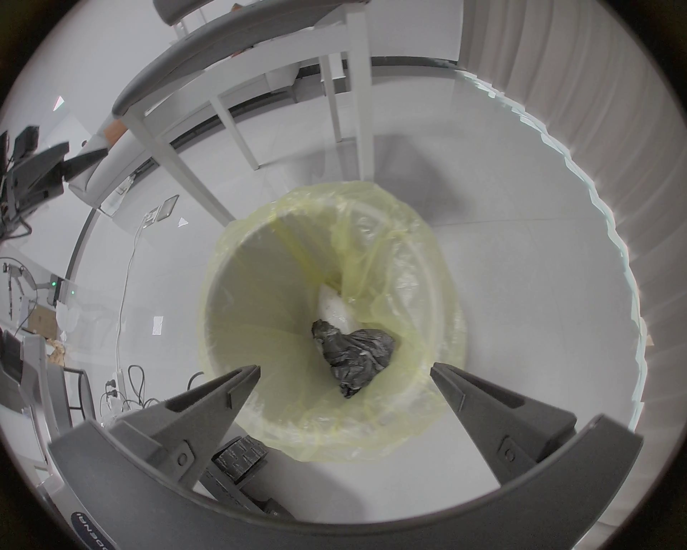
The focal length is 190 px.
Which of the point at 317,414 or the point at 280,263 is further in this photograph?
the point at 280,263

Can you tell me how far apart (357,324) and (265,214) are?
196mm

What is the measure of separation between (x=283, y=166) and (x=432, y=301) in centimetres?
68.4

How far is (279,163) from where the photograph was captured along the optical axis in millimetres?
609

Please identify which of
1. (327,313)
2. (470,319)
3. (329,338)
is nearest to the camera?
(329,338)

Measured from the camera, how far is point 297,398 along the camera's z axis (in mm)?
159

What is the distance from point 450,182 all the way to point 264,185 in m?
0.602

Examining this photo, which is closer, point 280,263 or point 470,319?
point 280,263

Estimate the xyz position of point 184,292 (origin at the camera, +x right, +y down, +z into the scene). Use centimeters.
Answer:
(-49.2, 5.2, 46.7)

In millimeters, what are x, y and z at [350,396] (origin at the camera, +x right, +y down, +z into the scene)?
(8, 125, 173)

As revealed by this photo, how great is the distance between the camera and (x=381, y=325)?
8.63 inches

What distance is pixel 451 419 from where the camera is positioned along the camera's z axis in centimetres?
27.6

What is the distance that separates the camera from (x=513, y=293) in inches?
13.38

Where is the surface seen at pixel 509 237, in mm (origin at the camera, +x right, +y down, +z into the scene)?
(444, -102, 388)

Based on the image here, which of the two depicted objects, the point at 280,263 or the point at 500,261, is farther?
the point at 500,261

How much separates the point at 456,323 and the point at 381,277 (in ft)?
0.280

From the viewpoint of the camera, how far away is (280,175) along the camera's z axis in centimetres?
57.9

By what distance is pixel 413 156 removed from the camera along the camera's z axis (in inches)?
20.84

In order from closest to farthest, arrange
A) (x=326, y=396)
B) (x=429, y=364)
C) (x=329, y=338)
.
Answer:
(x=429, y=364) → (x=326, y=396) → (x=329, y=338)

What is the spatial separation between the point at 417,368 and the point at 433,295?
0.058m

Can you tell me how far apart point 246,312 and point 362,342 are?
14.2 centimetres

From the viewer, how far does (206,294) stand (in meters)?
0.167

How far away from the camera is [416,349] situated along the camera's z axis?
0.476 ft
